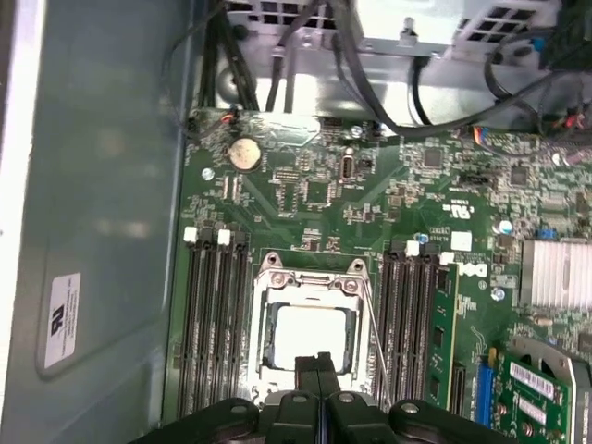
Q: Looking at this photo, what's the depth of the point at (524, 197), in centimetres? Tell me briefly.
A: It's roughly 24 centimeters from the lens.
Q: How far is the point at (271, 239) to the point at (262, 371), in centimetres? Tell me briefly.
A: roughly 8 centimeters
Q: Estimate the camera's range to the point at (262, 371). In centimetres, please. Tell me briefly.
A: It's about 23 centimeters away.
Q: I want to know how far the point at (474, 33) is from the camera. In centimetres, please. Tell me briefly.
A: The depth is 24 centimeters.
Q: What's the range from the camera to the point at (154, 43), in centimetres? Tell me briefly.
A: Estimated at 18 centimeters.
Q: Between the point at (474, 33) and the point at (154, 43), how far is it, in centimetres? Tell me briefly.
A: Just about 20 centimeters.
